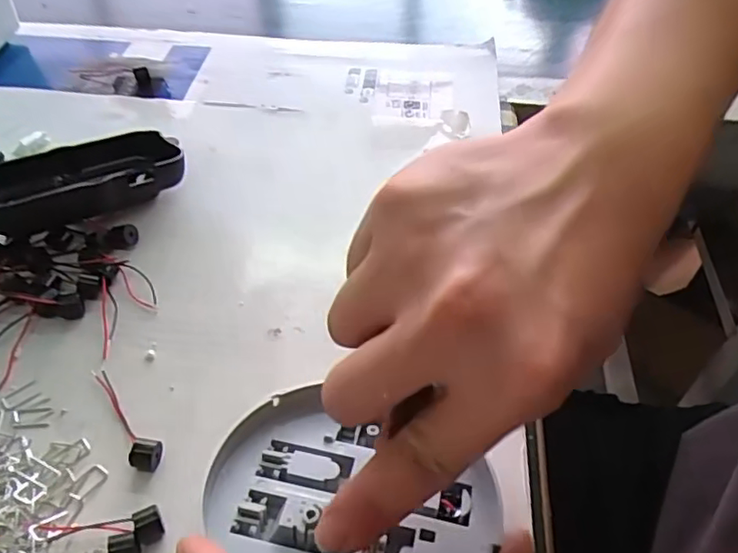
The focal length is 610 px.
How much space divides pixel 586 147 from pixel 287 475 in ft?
0.518

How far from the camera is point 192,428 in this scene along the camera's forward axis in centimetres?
26.9

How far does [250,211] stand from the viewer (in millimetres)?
362

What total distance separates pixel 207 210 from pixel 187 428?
0.139 metres

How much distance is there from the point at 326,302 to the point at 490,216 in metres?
0.146

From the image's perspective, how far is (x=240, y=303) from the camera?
1.022 feet

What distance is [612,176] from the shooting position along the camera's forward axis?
0.193m

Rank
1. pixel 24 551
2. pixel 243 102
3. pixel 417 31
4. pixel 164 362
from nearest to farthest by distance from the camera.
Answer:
pixel 24 551
pixel 164 362
pixel 243 102
pixel 417 31

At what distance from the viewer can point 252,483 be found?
230 millimetres

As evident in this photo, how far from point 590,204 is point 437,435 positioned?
0.274 ft

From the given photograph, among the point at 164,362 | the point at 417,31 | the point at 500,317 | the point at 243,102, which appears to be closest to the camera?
the point at 500,317

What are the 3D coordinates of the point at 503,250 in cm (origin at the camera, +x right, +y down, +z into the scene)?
(3.8, -0.7, 17.5)

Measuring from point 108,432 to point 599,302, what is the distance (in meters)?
0.207

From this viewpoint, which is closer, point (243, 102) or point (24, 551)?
point (24, 551)

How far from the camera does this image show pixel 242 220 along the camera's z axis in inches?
14.04

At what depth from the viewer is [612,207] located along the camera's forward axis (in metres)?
0.189

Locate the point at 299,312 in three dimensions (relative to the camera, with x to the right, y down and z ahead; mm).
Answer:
(-35, 18, 309)

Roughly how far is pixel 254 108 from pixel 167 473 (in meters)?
0.260

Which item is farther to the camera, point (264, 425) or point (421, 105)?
point (421, 105)

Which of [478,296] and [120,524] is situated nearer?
[478,296]

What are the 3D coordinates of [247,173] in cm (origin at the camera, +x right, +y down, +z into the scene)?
(-7.6, -6.5, 38.7)

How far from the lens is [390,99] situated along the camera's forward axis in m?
0.433

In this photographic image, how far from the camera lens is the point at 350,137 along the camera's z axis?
410mm
